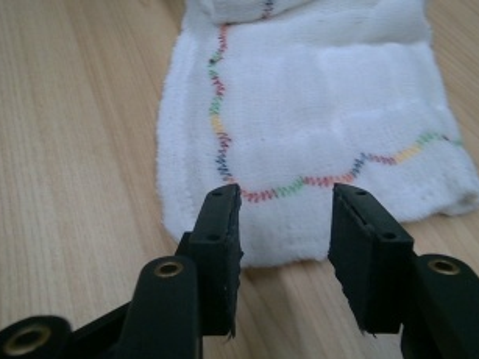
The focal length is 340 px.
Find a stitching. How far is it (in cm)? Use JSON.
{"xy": [287, 191], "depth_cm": 13.2}
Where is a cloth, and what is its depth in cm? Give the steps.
Pixel: (303, 105)
Opposite edges: (158, 133), (459, 133)
Size in the image = 459 - 158 = 301 px
Actual size ~ 14.8 cm
Depth = focal length * actual size / size in the image = 340 * 14.8 / 301 = 16.7 cm
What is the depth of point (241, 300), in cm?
12.4
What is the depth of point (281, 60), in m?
0.174
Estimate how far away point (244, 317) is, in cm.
12.1
